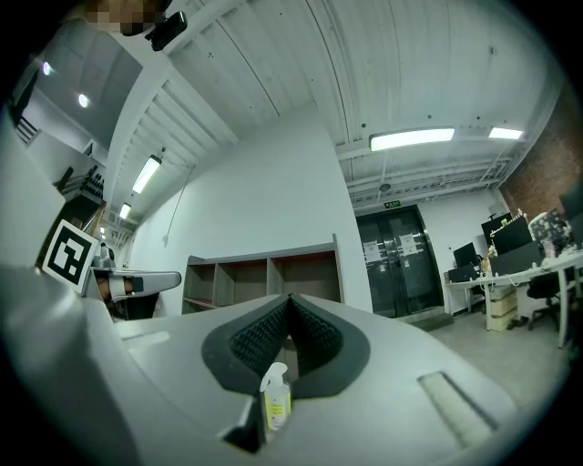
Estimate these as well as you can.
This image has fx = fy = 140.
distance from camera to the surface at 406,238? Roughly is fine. That's 2.5 m.
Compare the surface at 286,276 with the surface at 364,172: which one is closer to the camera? The surface at 286,276, I think.
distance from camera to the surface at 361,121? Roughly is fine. 1.3 m, roughly.
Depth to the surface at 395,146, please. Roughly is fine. Its depth is about 1.2 m.
